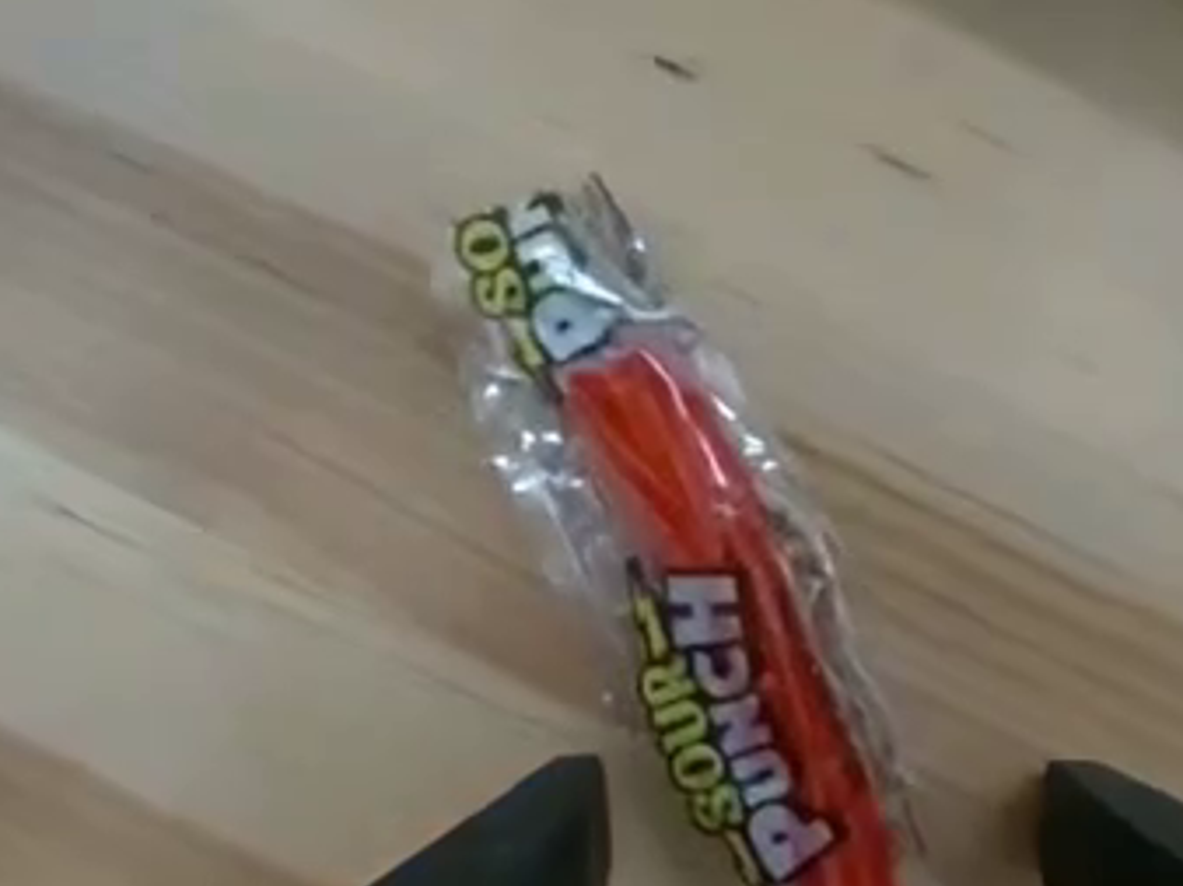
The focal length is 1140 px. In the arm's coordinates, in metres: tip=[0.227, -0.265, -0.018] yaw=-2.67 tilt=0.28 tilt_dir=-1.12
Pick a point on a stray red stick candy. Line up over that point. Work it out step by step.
Stray red stick candy: at (747, 733)
Spot straight below the gripper: (844, 799)
Offset right in the picture ≈ -0.010 m
Offset up in the picture ≈ 0.009 m
Picture right, in the arm's axes = (cos(yaw), sin(yaw)) = (cos(-2.67), sin(-2.67)) = (-0.891, -0.454)
Picture up, in the arm's axes = (-sin(yaw), cos(yaw)) = (0.454, -0.891)
Move = offset right × picture right + offset up × picture up = -0.010 × (-0.891, -0.454) + 0.009 × (0.454, -0.891) = (0.013, -0.003) m
Goal = tip + move = (0.227, -0.265) + (0.013, -0.003) = (0.240, -0.268) m
Distance to move = √(0.013² + (-0.003)²) = 0.013 m
Lined up already (within 0.02 m)? 0.013 < 0.02, so yes
